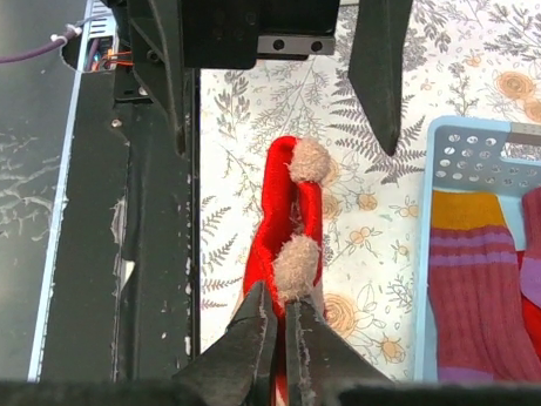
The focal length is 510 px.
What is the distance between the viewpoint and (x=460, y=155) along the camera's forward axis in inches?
17.05

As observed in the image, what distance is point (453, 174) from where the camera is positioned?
45.2 centimetres

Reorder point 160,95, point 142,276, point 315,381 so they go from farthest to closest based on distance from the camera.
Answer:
point 142,276 > point 160,95 > point 315,381

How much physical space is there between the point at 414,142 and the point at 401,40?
30.6cm

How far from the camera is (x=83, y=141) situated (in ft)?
1.718

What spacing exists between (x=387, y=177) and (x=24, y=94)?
40.1 cm

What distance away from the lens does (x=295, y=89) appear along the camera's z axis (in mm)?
552

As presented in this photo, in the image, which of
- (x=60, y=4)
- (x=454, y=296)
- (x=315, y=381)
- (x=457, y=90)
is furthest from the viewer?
(x=60, y=4)

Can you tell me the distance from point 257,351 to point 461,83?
0.520 m

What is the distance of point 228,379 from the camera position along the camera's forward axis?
7.8cm

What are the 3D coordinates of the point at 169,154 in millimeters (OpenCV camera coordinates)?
(-100, -48, 512)

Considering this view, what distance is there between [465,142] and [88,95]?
0.389 metres

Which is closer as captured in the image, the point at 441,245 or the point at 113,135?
the point at 441,245

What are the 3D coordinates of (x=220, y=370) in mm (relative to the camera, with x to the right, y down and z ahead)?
(-8, 28, 83)

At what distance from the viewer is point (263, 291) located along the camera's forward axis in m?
0.130

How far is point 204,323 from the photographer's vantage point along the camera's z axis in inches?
16.47

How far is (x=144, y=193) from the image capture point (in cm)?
49.0

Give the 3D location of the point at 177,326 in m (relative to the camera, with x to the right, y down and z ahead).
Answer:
(-0.076, 0.102, 0.416)

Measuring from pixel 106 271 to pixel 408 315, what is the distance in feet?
0.859

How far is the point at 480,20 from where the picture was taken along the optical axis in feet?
1.951

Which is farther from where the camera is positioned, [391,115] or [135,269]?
[135,269]

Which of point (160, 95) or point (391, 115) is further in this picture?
point (160, 95)

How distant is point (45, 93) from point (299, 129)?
0.927 feet
